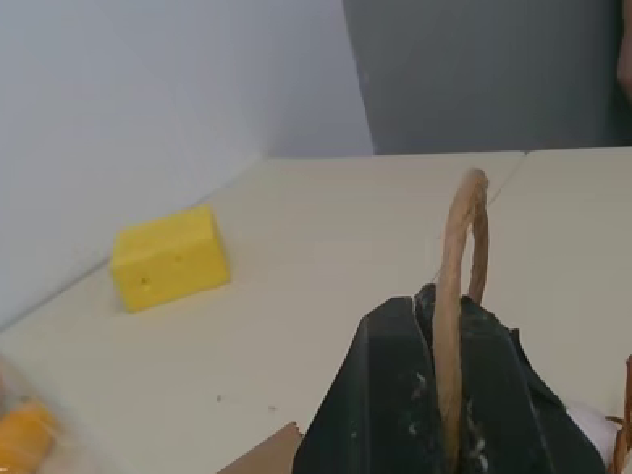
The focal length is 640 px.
### How wide does the hand have to open to take the yellow block at (168, 258)?
[A] 5.3cm
[B] 10.1cm
[C] 2.7cm
B

### What depth would a depth sensor at the camera report for the yellow block at (168, 258)?
[A] 57.4cm
[B] 30.5cm
A

